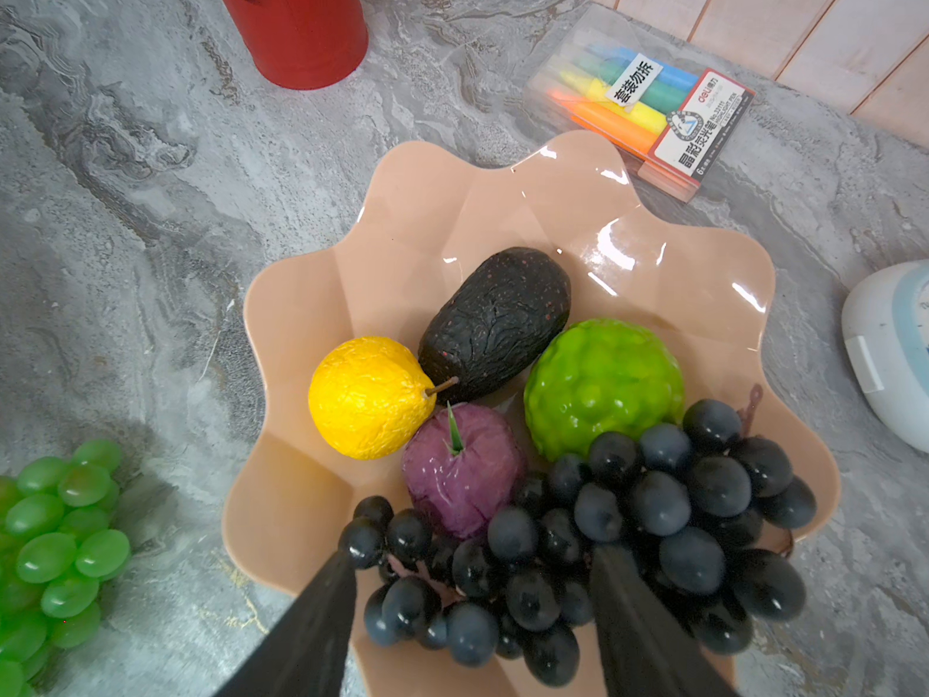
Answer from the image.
What's the lateral misalignment of the dark avocado relative to the jaws, in millimetres? A rough figure will do. Format: JSON Use signs: + is right. Answer: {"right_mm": 14}
Tell me the sideways distance I'd have to cover to line up with the yellow ball @ (370, 404). Answer in millimetres. A rough figure will do. Format: JSON Count right as positive. Answer: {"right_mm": -38}
Find the offset of the bumpy lime-green ball @ (606, 377) from the fingertip point, expressed in the gripper frame. Answer in millimetres. A rough figure will do. Format: JSON Use signs: + is right and down and forward. Answer: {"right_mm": 56, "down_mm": -6, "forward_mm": 73}
Along the approach direction, how far must the gripper still advance to reach the dark avocado, in millimetres? A rough figure will do. Format: JSON Answer: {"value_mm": 107}
